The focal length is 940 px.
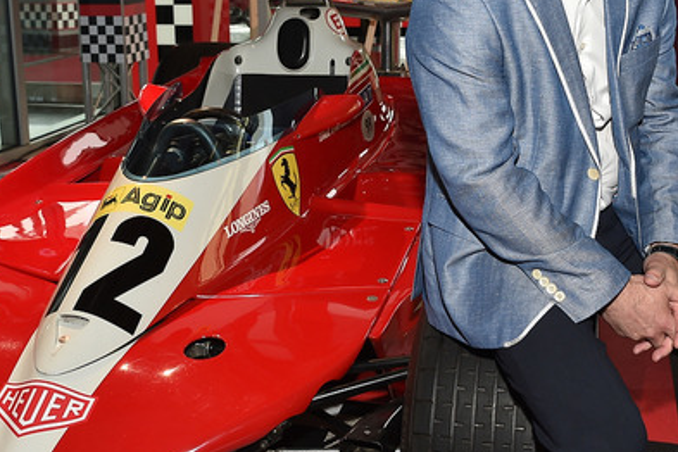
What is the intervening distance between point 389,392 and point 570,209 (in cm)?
74

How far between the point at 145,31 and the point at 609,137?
507 cm

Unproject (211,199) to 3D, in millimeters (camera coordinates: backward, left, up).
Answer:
(-2171, 297, 63)

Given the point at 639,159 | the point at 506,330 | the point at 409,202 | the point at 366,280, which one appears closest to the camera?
the point at 506,330

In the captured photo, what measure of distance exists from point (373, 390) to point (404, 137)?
148cm

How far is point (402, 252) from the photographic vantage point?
2.47 meters

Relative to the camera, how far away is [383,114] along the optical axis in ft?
10.7

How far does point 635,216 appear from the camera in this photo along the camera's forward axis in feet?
5.85

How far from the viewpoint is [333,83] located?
3231 millimetres

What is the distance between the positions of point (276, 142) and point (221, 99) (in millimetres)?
889

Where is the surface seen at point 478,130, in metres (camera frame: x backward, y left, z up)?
(-1.52, -0.23, 0.16)

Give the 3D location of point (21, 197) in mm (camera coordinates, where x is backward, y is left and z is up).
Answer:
(-2808, 960, 87)

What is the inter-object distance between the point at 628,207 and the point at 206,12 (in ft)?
17.9

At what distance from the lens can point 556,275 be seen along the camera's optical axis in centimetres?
156

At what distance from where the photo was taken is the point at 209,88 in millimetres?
3093

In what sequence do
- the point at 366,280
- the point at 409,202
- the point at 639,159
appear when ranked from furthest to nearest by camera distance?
the point at 409,202
the point at 366,280
the point at 639,159

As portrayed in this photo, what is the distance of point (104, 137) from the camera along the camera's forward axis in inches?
129

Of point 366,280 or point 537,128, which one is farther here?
point 366,280

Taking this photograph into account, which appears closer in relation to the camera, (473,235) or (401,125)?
(473,235)

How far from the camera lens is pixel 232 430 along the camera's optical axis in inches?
68.3

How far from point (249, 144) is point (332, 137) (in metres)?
0.43

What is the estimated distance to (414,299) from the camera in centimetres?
203

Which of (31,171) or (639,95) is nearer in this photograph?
(639,95)
